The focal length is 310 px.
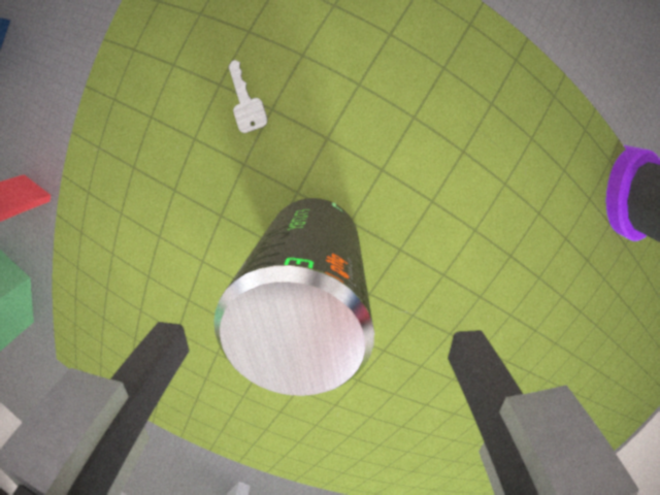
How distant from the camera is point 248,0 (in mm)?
168

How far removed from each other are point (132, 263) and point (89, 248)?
0.056 m

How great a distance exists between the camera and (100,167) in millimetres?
213

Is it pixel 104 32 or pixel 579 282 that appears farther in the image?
pixel 104 32

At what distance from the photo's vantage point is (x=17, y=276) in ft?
4.053

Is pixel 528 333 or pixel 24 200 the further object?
pixel 24 200

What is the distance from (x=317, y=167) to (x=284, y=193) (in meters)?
0.030

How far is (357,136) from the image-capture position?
0.204 m

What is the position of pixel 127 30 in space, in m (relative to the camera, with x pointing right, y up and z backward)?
(-0.163, 0.174, -0.171)

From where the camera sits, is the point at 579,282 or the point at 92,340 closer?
the point at 579,282

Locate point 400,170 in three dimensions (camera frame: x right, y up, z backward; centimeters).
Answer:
(4.9, 5.4, -21.1)

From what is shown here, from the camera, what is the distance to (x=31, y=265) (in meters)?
1.283

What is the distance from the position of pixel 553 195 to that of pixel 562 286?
0.093 m

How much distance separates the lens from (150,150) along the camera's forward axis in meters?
0.208

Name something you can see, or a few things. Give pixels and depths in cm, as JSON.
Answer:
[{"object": "key", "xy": [246, 104], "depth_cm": 19.4}, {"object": "can", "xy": [299, 303], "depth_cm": 11.1}]

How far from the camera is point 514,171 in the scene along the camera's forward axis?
0.206 m

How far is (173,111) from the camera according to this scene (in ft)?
0.650

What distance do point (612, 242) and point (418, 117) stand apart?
237 mm
